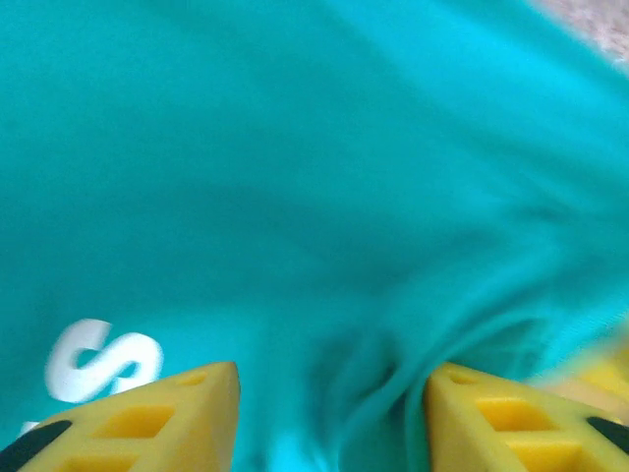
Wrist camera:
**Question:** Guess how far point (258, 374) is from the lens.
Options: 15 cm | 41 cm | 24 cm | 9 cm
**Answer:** 15 cm

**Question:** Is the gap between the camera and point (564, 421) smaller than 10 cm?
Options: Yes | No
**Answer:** Yes

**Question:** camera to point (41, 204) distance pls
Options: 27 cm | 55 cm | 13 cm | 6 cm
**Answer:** 13 cm

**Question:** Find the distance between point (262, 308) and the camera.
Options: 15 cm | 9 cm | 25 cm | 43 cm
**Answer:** 15 cm

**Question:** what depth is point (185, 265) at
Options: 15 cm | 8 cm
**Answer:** 15 cm

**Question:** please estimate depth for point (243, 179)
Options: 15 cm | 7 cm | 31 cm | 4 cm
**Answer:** 15 cm

